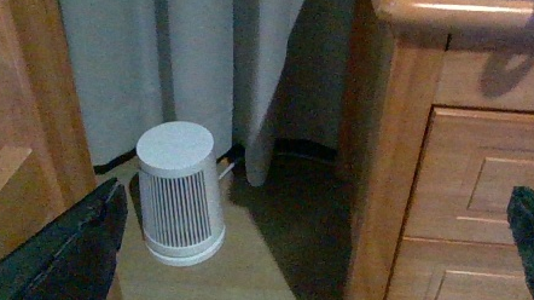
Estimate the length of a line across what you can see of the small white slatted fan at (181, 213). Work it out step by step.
Actual span ≈ 22.9 cm
Endpoints: (170, 123), (188, 265)
Span in pixels = √((188 − 170)² + (265 − 123)²) = 143 px
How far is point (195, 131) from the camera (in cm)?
75.0
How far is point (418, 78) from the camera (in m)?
0.363
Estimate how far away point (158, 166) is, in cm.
67.8
